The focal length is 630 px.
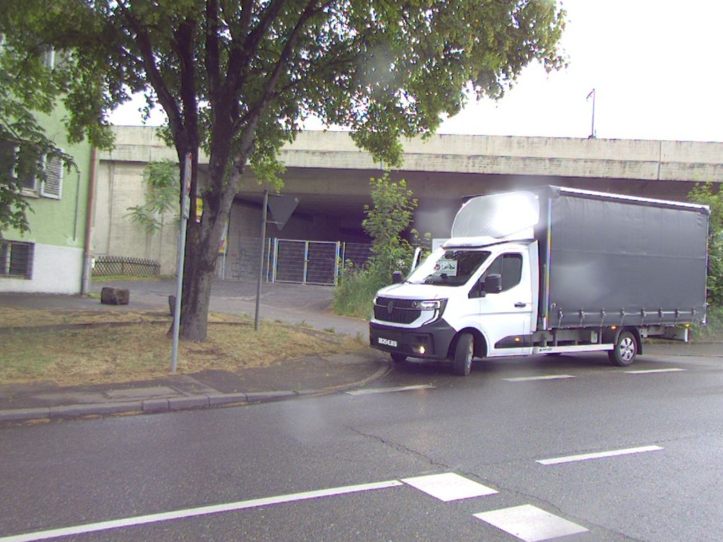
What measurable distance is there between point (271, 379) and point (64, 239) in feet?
36.8

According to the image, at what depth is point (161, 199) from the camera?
29917 millimetres

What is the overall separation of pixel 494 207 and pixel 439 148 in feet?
61.9

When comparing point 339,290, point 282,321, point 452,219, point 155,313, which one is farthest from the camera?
point 339,290

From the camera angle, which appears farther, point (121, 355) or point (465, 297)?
point (465, 297)

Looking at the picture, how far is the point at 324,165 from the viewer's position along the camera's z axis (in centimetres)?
3220

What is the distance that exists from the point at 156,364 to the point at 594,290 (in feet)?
26.6

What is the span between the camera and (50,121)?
55.3ft

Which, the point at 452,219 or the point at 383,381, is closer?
the point at 383,381

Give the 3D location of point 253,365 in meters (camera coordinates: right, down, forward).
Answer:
(-1.71, 1.43, 9.86)

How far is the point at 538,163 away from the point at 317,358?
862 inches

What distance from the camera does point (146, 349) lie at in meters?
9.98

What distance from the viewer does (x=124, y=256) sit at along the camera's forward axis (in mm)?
31738

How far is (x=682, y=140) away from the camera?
29.5 m

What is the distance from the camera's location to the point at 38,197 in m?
16.6

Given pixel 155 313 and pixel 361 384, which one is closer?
pixel 361 384

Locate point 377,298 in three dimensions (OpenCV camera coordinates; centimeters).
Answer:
(27, 47, 1130)

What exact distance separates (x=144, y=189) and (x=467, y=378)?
23256mm

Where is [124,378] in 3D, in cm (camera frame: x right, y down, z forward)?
(-326, 142, 849)

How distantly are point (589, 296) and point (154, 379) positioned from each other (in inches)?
318

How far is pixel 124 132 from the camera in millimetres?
31499

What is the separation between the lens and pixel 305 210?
44.2 m

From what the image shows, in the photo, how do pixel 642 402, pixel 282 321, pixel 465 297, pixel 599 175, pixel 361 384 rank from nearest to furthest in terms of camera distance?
pixel 642 402
pixel 361 384
pixel 465 297
pixel 282 321
pixel 599 175
